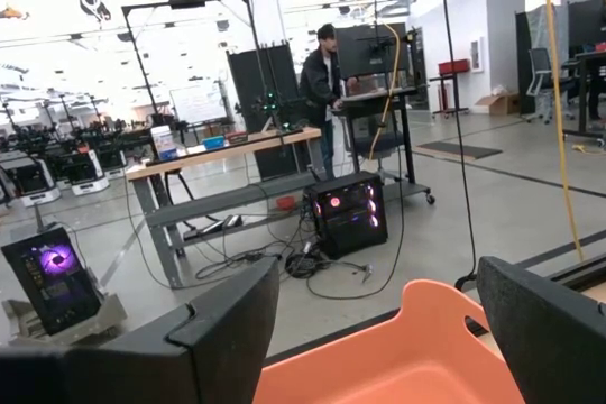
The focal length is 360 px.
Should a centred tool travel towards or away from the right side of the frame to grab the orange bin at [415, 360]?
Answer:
Towards
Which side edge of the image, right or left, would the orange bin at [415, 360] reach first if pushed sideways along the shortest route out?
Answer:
Right
